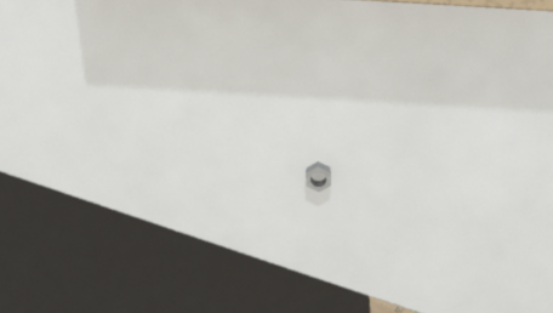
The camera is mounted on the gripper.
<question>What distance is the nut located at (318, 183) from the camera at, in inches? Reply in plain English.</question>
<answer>The distance from the camera to the nut located at (318, 183) is 13.1 inches.</answer>
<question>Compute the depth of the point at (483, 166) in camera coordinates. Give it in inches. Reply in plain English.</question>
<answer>The distance from the camera to the point at (483, 166) is 12.8 inches.</answer>
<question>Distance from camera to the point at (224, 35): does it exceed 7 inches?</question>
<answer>Yes</answer>
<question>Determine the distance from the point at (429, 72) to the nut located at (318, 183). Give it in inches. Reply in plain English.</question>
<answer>The straight-line distance between the point at (429, 72) and the nut located at (318, 183) is 3.2 inches.</answer>
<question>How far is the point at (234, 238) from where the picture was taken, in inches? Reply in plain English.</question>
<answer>The point at (234, 238) lies at roughly 14.0 inches from the camera.</answer>
